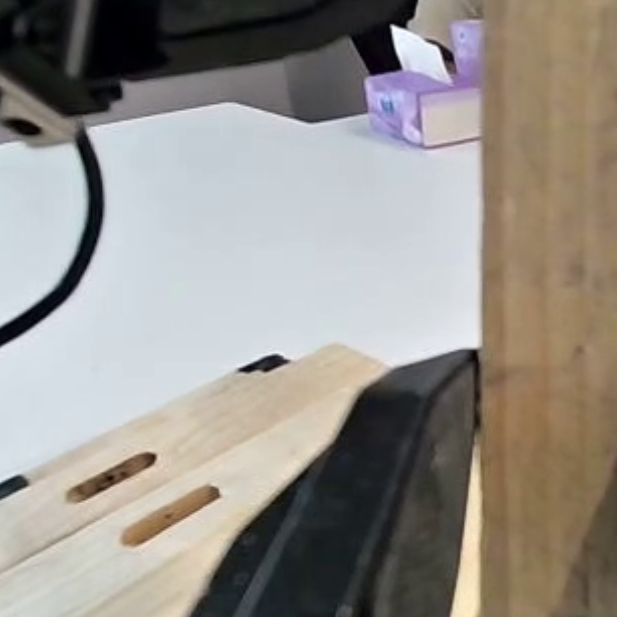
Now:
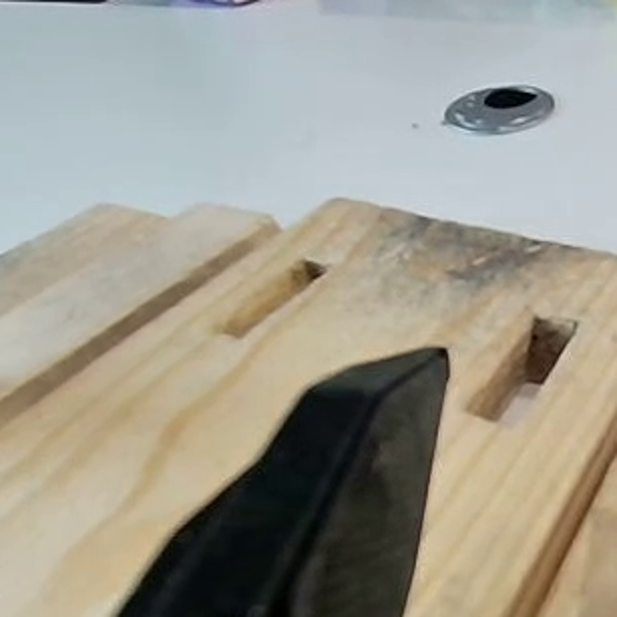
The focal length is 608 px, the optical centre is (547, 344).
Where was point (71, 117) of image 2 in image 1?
[288, 227]
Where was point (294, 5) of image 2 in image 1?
[469, 153]
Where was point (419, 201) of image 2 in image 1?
hidden
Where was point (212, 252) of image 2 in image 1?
hidden
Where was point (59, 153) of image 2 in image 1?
[276, 258]
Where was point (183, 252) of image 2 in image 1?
hidden
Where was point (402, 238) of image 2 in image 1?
hidden
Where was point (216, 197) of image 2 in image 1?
[390, 324]
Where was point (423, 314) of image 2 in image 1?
hidden
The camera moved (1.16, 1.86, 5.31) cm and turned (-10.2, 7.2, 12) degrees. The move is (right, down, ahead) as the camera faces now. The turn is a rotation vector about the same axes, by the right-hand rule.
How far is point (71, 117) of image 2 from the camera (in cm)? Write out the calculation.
In image 1: (288, 227)
Lens distortion: small
Without the rotation = (288, 227) rotated by (10.2, -7.2, -12) degrees = (144, 171)
Shift in x = 144 − 71 = 73 px
Pixels from centre = 144 − 547 = -403 px
Depth = (focal length × move right − pixels from centre × move ahead) / shift = (608 × 1.16 − (-403) × 5.31) / 73 = (705.28 − (-2139.93)) / 73 = 2845.21 / 73 = 39.0 cm
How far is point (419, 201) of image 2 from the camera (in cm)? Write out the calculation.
In image 1: hidden, so can't triangulate
Estimated depth ≈ 26.1 cm
